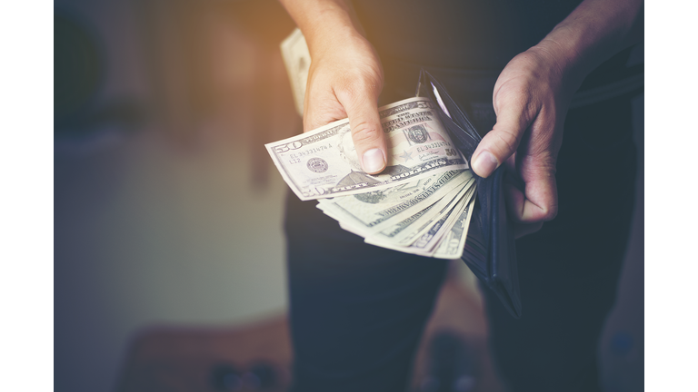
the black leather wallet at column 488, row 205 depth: 12.5 in
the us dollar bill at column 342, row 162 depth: 15.2 in
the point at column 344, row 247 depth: 16.9 in
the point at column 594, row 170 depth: 16.2 in
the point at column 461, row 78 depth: 15.4 in
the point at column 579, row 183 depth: 16.3 in
